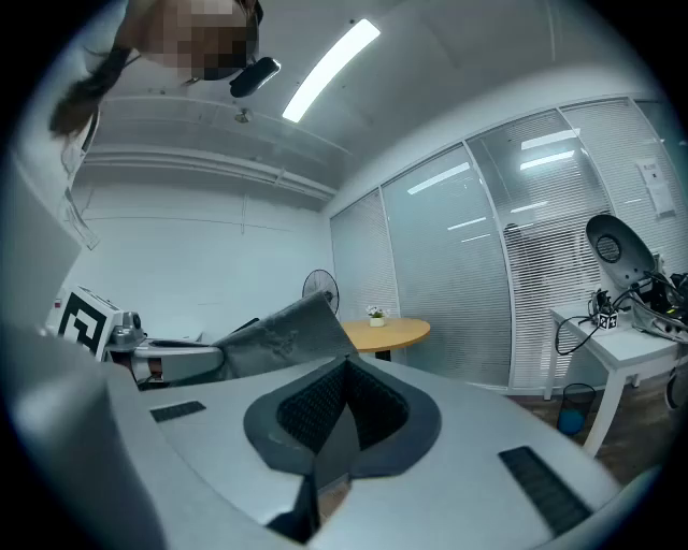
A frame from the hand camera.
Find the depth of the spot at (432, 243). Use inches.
58.7 inches.
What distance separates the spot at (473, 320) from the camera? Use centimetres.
119.7 centimetres.
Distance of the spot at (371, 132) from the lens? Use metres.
1.989 metres.
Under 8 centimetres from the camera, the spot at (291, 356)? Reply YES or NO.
NO.
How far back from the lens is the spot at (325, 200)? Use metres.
2.725 metres.
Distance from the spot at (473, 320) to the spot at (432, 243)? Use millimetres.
826 millimetres.
